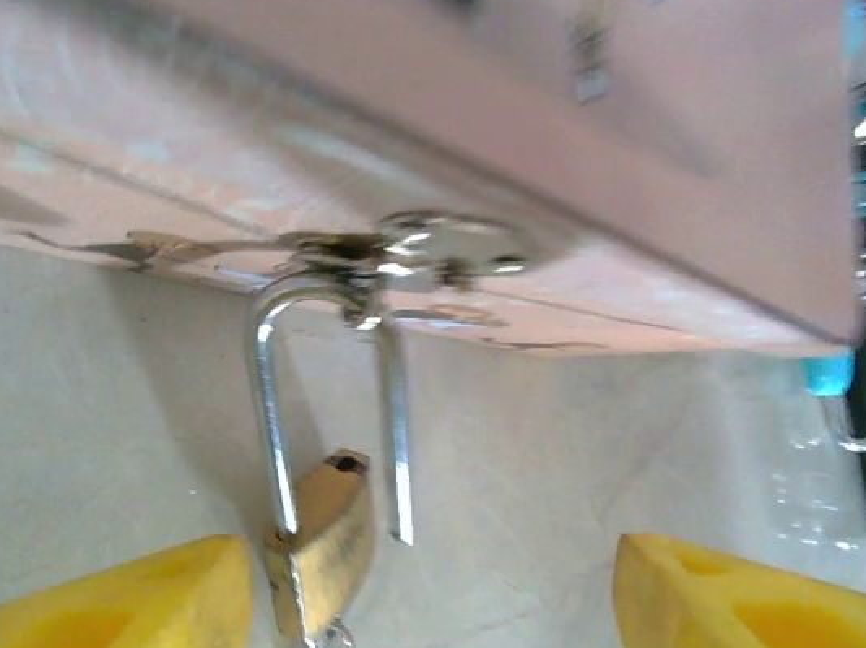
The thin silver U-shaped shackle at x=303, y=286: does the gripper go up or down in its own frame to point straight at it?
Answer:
up
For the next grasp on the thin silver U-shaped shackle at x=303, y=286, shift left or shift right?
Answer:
left
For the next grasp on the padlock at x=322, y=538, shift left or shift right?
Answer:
left
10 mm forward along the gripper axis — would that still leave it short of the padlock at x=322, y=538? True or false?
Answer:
true
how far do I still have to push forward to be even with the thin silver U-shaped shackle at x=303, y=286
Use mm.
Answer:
~14 mm
